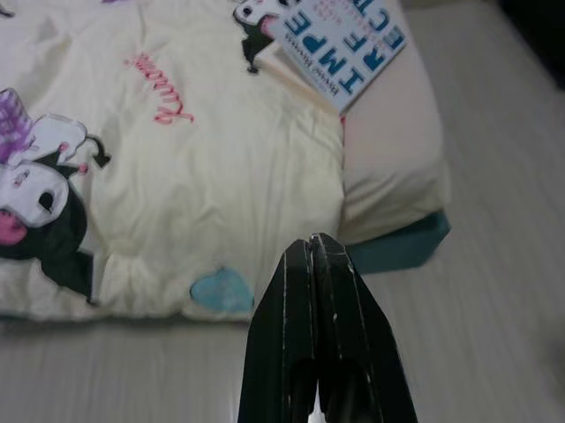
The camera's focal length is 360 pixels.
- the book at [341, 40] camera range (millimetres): 432
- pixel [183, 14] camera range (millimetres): 462
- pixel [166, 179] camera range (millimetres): 362
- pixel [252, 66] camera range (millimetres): 419
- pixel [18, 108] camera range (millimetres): 377
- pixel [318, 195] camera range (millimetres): 373
